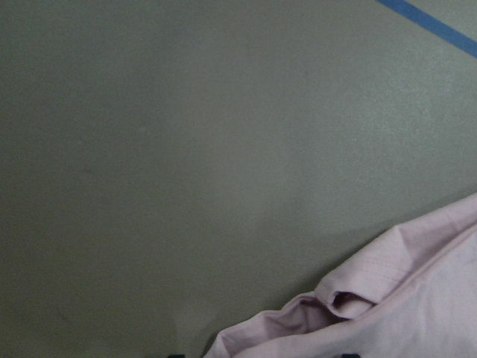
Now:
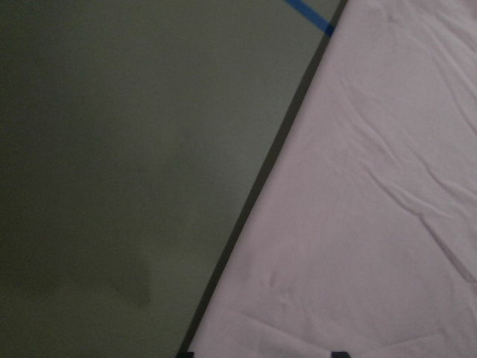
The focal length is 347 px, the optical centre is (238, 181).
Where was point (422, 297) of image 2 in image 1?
out of view
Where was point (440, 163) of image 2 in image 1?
out of view
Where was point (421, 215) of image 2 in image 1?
out of view
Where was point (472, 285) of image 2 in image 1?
out of view
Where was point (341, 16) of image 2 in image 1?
out of view
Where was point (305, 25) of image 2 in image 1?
out of view
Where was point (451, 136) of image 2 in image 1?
out of view
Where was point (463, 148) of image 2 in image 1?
out of view
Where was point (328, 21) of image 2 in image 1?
out of view
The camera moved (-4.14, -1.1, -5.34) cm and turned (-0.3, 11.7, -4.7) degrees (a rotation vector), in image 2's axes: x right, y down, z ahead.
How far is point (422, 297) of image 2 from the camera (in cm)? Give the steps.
Match in image 1: out of view, so can't triangulate
Depth by eye ≈ 26.6 cm
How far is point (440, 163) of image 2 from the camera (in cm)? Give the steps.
Match in image 1: out of view, so can't triangulate
Depth by eye ≈ 28.9 cm
